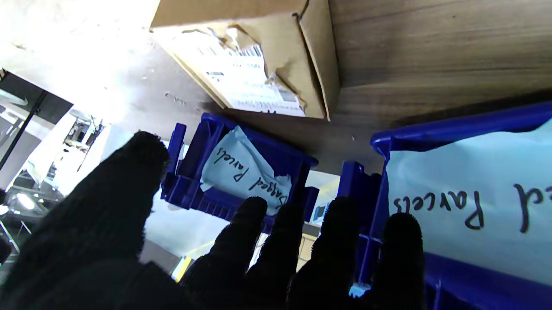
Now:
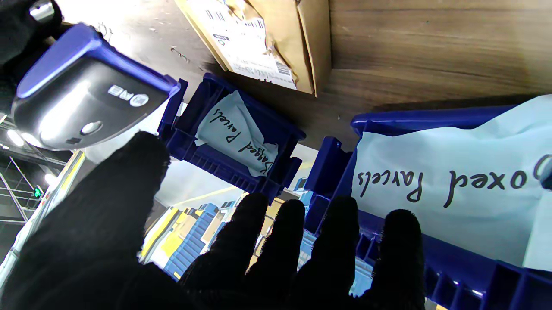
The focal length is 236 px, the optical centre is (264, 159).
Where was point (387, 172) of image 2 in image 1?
[430, 195]
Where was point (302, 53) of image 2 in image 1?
[309, 76]
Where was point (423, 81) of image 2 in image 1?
[452, 85]
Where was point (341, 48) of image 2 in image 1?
[350, 64]
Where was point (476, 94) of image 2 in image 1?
[521, 90]
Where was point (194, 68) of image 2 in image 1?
[191, 110]
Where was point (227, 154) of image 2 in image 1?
[237, 194]
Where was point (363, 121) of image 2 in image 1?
[386, 139]
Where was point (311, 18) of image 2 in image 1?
[316, 34]
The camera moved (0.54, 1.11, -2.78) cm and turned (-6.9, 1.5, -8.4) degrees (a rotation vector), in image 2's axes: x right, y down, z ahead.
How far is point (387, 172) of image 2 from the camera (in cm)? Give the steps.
Same point in image 1: (430, 195)
Lens distortion: small
Corrected for the turn = (430, 195) rotated by (6.9, -1.5, 8.4) degrees = (414, 189)
Disparity in x = 414 - 387 = 27 px
Pixels from centre = 414 - 264 = 150 px
Depth = (focal length * move right - pixels from centre * move ahead) / disparity = (236 * 0.54 - 150 * (-2.78)) / 27 = (127.44 - (-417)) / 27 = 544.44 / 27 = 20.2 cm
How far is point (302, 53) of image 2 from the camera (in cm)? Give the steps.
Same point in image 1: (309, 76)
Lens distortion: small
Corrected for the turn = (309, 76) rotated by (6.9, -1.5, 8.4) degrees = (319, 51)
Disparity in x = 319 - 302 = 17 px
Pixels from centre = 319 - 264 = 55 px
Depth = (focal length * move right - pixels from centre * move ahead) / disparity = (236 * 0.54 - 55 * (-2.78)) / 17 = (127.44 - (-152.9)) / 17 = 280.34 / 17 = 16.5 cm
